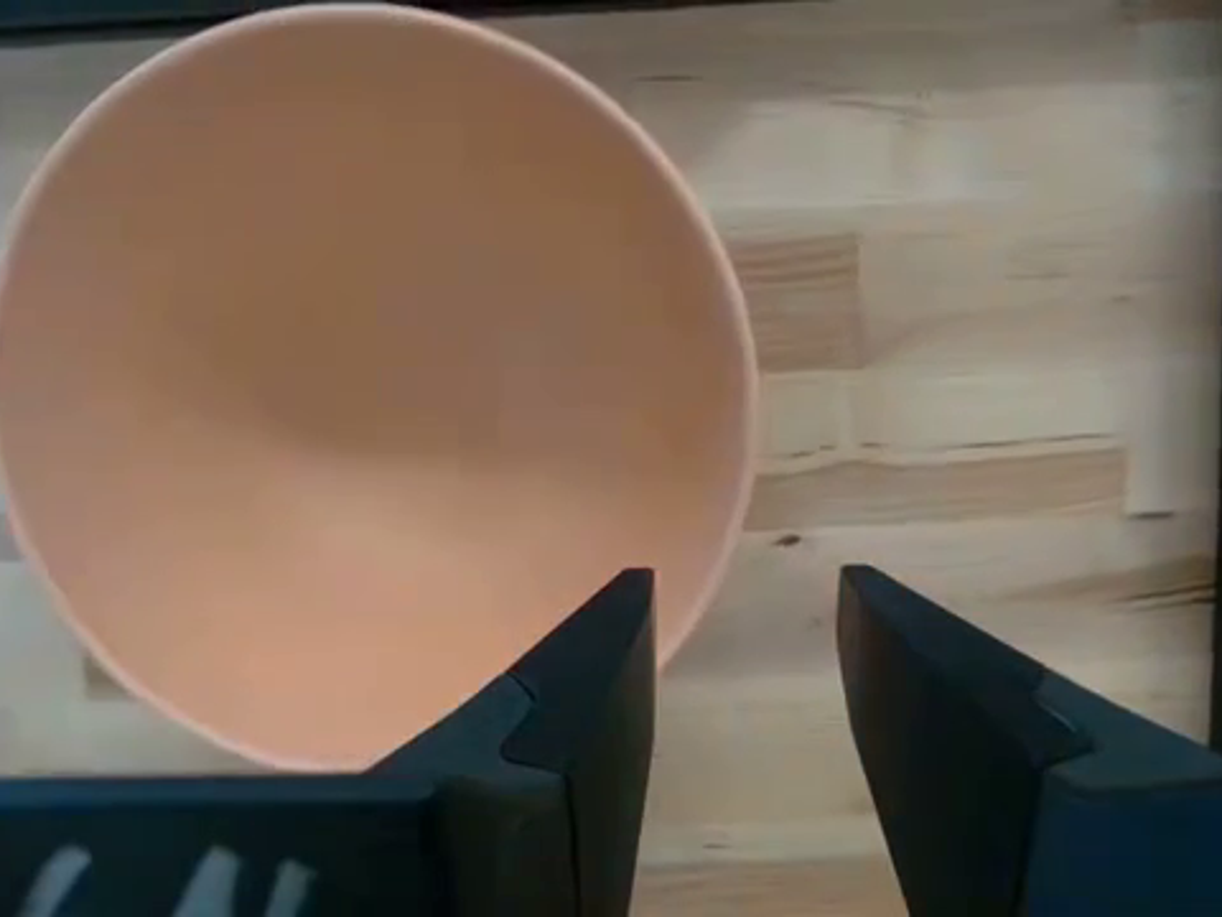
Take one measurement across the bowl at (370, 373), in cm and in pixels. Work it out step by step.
True span ≈ 15.0 cm
Edges: (8, 497), (718, 244)
Span in pixels = √((718 − 8)² + (497 − 244)²) = 754 px
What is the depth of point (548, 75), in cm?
15.6
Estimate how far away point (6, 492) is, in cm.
16.3
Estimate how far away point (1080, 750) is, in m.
0.06
